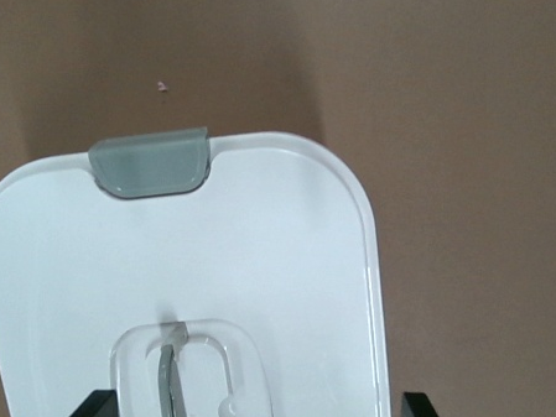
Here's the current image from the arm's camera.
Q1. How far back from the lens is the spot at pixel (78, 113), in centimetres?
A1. ~42.2 centimetres

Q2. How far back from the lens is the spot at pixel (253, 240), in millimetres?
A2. ~270 millimetres

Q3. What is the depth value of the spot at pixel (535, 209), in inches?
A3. ~16.2 inches

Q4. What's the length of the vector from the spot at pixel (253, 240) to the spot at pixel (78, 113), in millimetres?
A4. ~241 millimetres

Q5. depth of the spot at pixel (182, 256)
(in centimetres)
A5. ~27.4 centimetres

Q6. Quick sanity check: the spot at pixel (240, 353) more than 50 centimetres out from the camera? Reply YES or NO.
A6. NO

